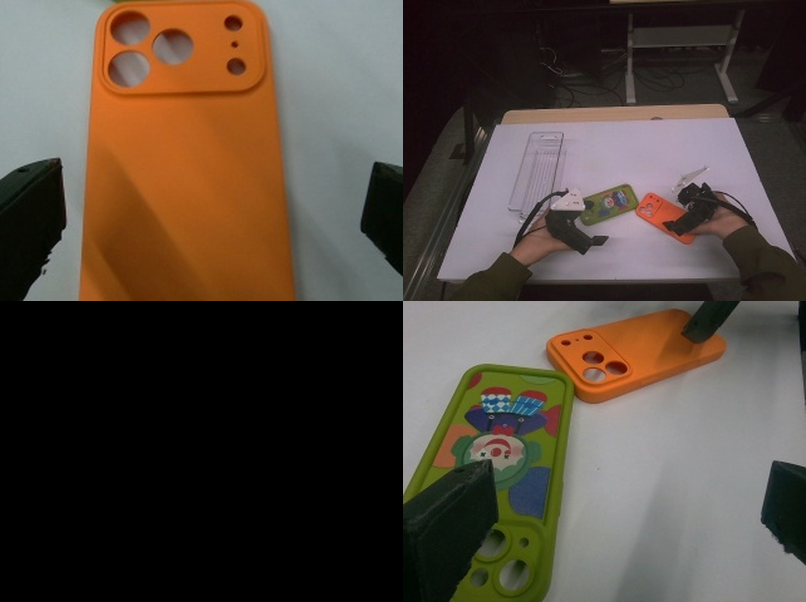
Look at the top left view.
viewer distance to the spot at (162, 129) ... 5 inches
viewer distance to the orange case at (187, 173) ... 4 inches
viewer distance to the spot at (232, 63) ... 5 inches
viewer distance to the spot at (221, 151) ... 5 inches
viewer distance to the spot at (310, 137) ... 5 inches
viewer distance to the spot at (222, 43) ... 5 inches
